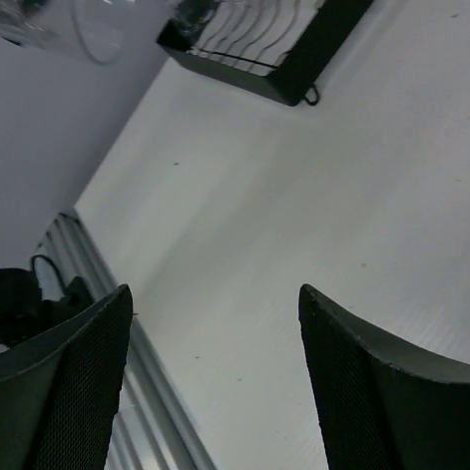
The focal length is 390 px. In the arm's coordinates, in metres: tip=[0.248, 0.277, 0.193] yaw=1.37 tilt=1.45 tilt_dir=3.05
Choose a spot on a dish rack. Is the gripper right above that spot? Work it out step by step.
Dish rack: pixel (266, 47)
Spot straight below the gripper: (389, 372)
Offset right in the image ≈ -0.054 m
Offset up in the image ≈ 0.407 m
Image right, in the arm's axes = (cos(yaw), sin(yaw)) = (cos(1.37), sin(1.37)) = (0.199, 0.980)
Image up, in the arm's axes = (-sin(yaw), cos(yaw)) = (-0.980, 0.199)
Move = offset right × image right + offset up × image up = -0.054 × (0.199, 0.980) + 0.407 × (-0.980, 0.199) = (-0.410, 0.028) m
New position = tip + move = (0.248, 0.277) + (-0.410, 0.028) = (-0.162, 0.305) m
Distance to move = √((-0.410)² + 0.028²) = 0.411 m
Lined up (within 0.02 m)? 0.411 ≥ 0.02, so no
